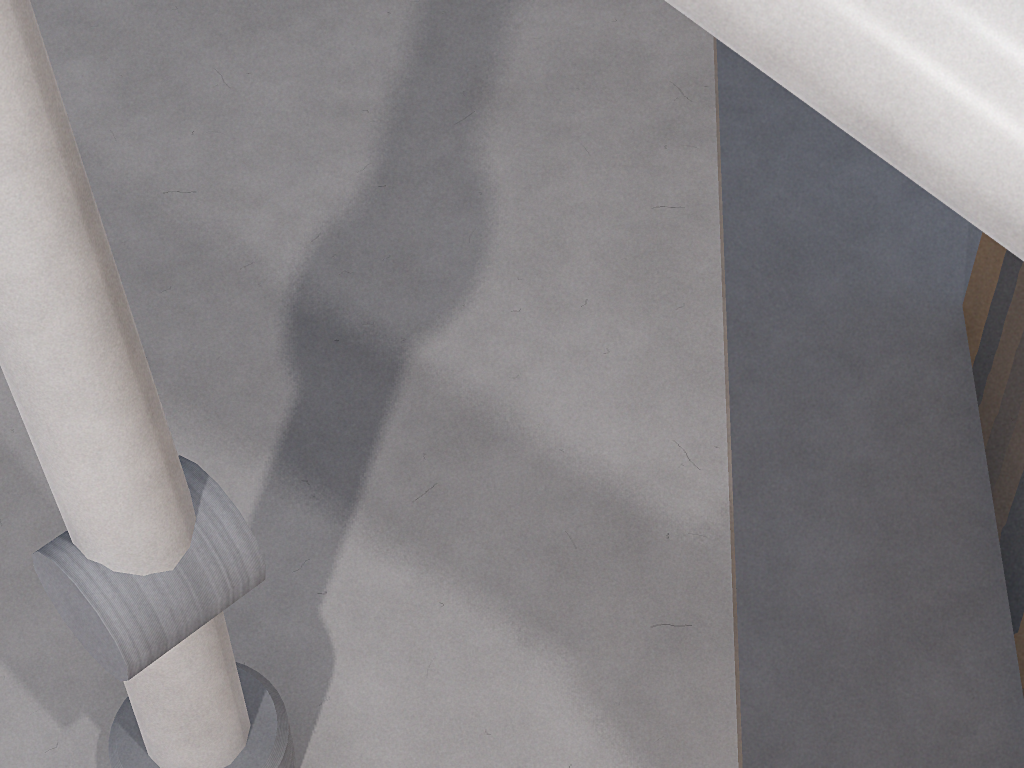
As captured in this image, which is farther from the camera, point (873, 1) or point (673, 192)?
point (673, 192)

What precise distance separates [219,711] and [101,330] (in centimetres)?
19.8

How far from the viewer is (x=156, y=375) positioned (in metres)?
0.855

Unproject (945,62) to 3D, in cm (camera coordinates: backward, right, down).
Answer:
(-27.7, 6.9, -5.1)

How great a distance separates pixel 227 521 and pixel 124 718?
0.146 m

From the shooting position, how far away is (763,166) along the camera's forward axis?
6.437 feet

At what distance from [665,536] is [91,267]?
14.36 inches

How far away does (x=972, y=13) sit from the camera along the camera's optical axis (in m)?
0.275

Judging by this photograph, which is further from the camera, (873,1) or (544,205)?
(544,205)

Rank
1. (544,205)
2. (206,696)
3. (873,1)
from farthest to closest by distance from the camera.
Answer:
(544,205) → (206,696) → (873,1)

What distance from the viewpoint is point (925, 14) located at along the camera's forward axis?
0.276 m

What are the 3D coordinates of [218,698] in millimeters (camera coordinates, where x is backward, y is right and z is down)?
(-645, -108, 116)

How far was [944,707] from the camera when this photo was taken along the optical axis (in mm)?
1514

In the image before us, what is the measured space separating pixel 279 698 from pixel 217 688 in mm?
64

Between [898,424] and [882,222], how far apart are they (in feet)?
0.932

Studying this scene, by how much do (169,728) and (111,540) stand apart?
114 mm

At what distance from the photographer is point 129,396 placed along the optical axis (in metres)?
0.529

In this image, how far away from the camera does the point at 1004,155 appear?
0.279 meters

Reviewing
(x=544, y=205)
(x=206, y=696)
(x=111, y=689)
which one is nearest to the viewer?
(x=206, y=696)

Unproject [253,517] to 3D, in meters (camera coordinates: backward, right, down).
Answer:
(-0.799, -0.118, 0.061)

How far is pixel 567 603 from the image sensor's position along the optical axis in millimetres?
768

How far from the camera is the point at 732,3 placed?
0.287 m

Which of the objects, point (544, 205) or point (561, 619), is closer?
point (561, 619)
